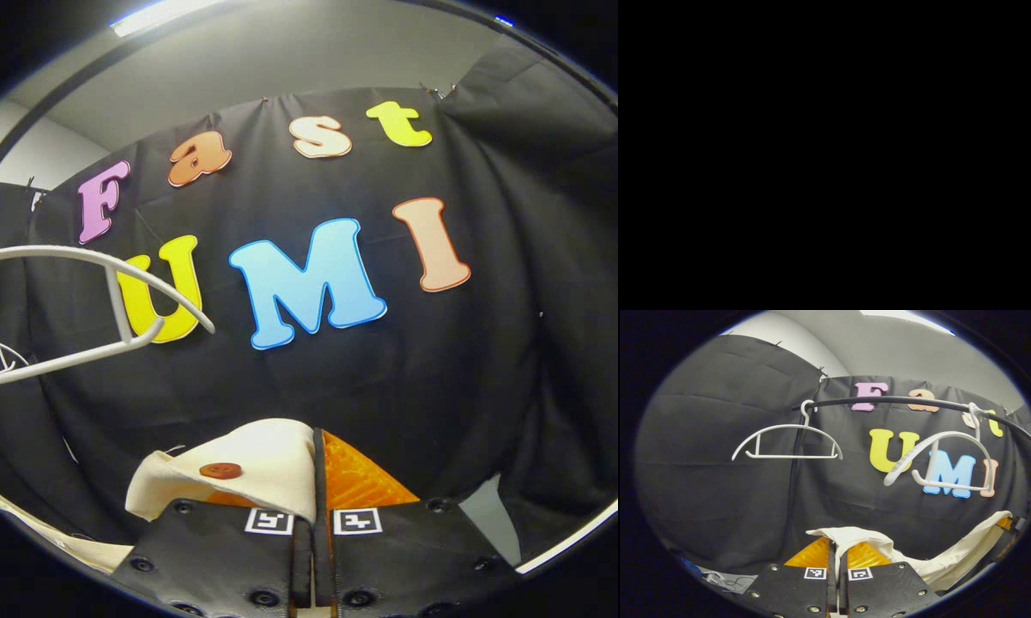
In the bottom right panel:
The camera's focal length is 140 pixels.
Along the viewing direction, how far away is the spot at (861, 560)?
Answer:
It's about 8.1 cm away.
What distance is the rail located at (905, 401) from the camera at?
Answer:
Depth: 22.3 cm.
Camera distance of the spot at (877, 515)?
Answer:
About 75.5 cm.
